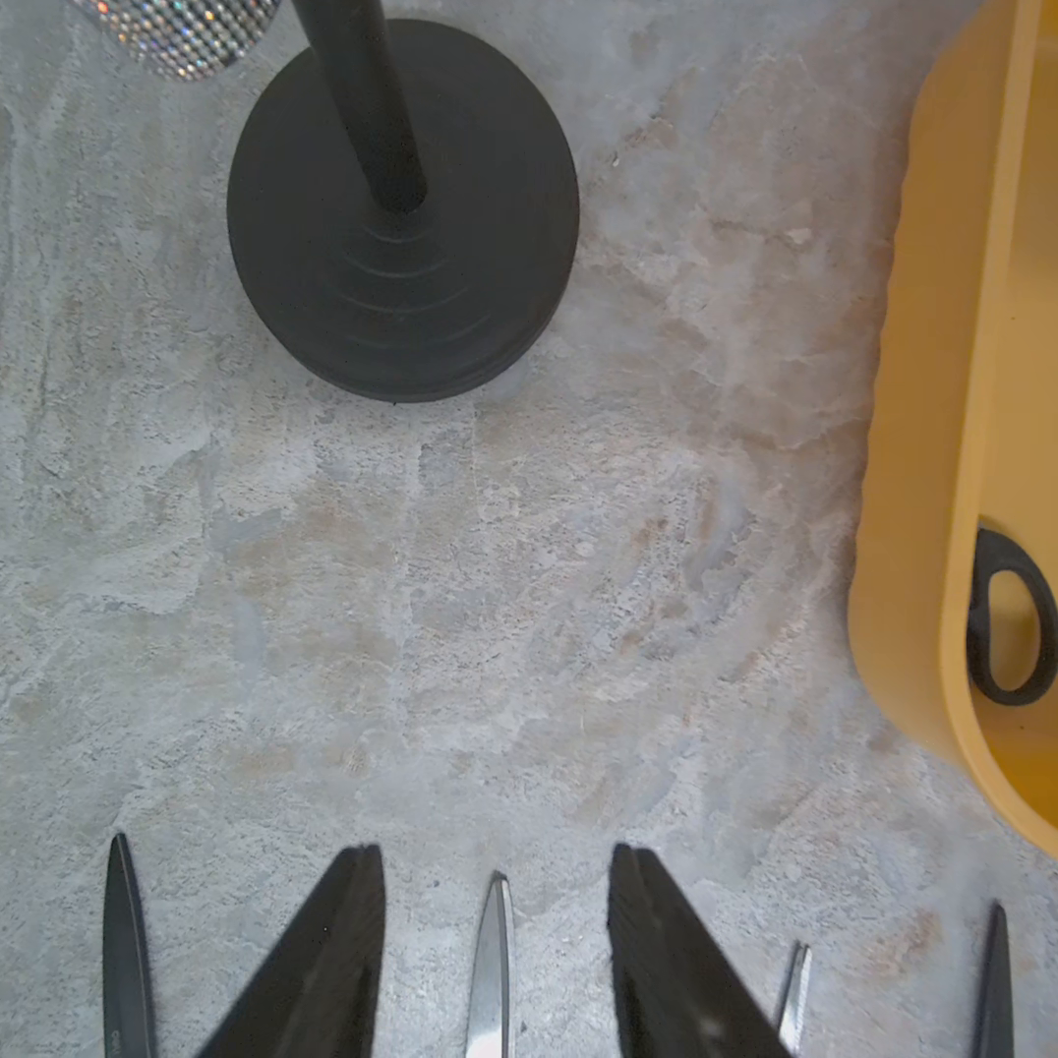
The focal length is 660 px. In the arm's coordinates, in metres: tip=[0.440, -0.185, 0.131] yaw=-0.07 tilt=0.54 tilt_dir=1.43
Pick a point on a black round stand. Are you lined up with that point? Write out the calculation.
Black round stand: pixel (405, 187)
Going straight down, the gripper lands at: (496, 680)
Error right in the picture ~ -0.025 m
Error up in the picture ~ 0.132 m
Picture right, in the arm's axes = (cos(yaw), sin(yaw)) = (cos(-0.07), sin(-0.07)) = (0.998, -0.070)
Picture up, in the arm's axes = (-sin(yaw), cos(yaw)) = (0.070, 0.998)
Move = error right * picture right + error up * picture up = -0.025 * (0.998, -0.070) + 0.132 * (0.070, 0.998) = (-0.016, 0.133) m
New position = tip + move = (0.440, -0.185) + (-0.016, 0.133) = (0.424, -0.052) m
Length of the move = sqrt((-0.016)**2 + 0.133**2) = 0.134 m
Lined up (within 0.02 m)? 0.134 >= 0.02, so no
